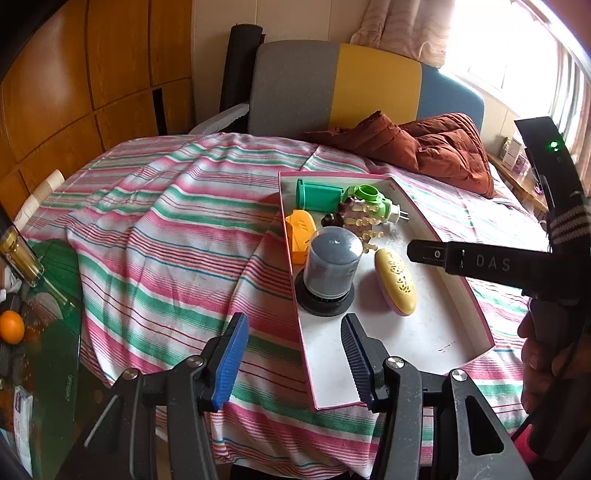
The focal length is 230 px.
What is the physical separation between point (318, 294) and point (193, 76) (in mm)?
1537

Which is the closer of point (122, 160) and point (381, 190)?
point (381, 190)

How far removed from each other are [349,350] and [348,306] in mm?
104

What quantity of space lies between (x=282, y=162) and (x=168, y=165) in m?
0.24

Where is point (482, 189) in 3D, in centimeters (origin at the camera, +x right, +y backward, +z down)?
(50.8, -43.3, -18.6)

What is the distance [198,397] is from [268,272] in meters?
0.17

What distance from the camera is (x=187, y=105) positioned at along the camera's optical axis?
1038mm

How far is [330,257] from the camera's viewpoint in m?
0.16

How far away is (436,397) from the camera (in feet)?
0.20

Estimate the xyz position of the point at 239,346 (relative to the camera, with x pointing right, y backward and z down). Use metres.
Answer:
(-0.025, -0.098, 0.041)

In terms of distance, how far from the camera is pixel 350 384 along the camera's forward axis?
0.16 metres

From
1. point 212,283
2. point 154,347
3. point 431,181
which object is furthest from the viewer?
point 431,181

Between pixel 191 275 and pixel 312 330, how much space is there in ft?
0.45

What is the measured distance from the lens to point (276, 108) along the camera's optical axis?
0.87 metres

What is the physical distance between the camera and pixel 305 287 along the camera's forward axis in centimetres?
19.5

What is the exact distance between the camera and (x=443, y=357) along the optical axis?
0.17 m

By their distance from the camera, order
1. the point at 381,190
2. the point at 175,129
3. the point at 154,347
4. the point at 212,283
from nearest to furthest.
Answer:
the point at 154,347 → the point at 212,283 → the point at 381,190 → the point at 175,129

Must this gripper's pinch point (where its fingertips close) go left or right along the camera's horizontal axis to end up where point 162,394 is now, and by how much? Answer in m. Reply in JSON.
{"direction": "left", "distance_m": 0.047}

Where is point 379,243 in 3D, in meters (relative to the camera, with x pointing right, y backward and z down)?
(0.107, -0.268, -0.019)

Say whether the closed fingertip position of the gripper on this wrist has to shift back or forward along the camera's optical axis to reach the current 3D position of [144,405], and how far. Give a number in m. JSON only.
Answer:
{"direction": "back", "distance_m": 0.076}

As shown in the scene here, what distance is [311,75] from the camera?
2.434 feet

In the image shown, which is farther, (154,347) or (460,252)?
(154,347)

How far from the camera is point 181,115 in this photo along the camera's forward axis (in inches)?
40.23

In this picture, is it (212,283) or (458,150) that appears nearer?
(212,283)

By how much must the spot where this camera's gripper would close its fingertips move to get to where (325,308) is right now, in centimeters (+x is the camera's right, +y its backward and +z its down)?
(2.8, -6.4, 0.9)

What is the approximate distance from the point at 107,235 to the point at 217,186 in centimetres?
19.8

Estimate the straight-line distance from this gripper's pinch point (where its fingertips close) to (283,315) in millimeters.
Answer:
71
